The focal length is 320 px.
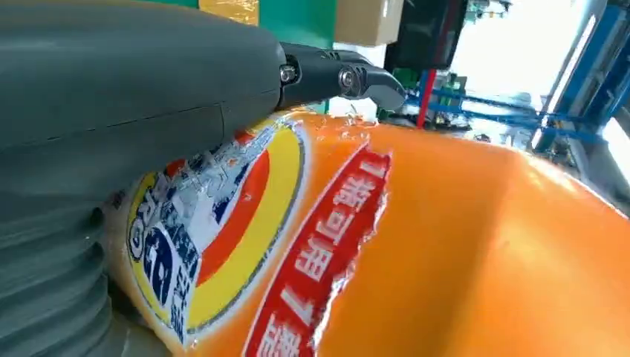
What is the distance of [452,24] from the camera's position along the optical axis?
1656 millimetres

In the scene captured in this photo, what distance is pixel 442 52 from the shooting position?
68.22 inches
